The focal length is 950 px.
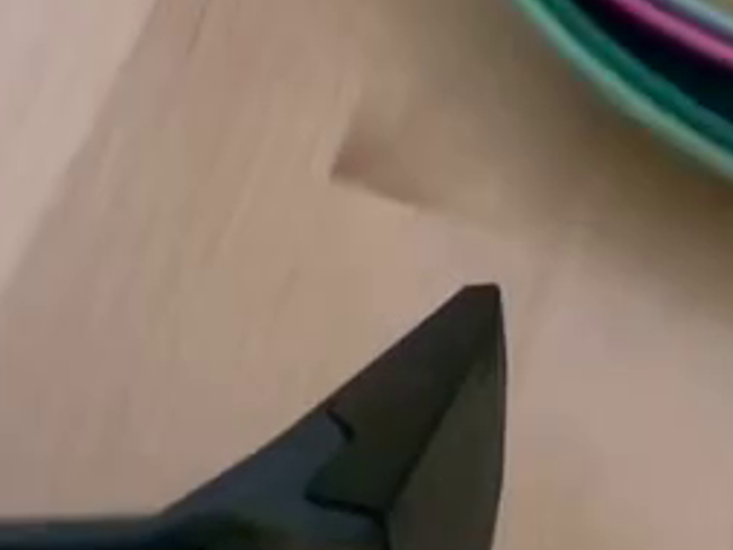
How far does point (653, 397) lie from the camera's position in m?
0.176

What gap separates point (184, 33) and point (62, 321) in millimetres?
61

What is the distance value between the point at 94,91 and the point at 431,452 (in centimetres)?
14.2

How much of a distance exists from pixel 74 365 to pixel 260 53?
6.8cm

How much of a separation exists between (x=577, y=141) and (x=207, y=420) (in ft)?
0.290

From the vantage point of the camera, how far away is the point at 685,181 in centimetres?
18.7

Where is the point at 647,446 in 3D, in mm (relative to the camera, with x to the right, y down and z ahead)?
(52, 32, 174)

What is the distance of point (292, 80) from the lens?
194 millimetres

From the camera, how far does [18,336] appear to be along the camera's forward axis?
180mm

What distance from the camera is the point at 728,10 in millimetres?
152

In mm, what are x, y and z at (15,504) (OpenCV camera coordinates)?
(-55, 37, 171)

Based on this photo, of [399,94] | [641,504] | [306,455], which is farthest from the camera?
[399,94]

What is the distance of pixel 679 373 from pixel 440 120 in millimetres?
69

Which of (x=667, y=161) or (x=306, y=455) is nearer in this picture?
(x=306, y=455)

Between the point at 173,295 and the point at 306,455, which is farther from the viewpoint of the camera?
the point at 173,295

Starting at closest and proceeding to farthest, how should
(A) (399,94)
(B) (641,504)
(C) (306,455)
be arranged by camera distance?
(C) (306,455) < (B) (641,504) < (A) (399,94)

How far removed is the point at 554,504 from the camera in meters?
0.171

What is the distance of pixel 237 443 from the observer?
17.7 cm

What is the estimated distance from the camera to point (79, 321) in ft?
0.596

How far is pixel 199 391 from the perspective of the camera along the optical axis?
179 mm

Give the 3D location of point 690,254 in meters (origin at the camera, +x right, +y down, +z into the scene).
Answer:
(0.065, -0.004, 0.183)

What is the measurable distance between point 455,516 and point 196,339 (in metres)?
0.107

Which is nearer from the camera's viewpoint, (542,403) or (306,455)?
(306,455)
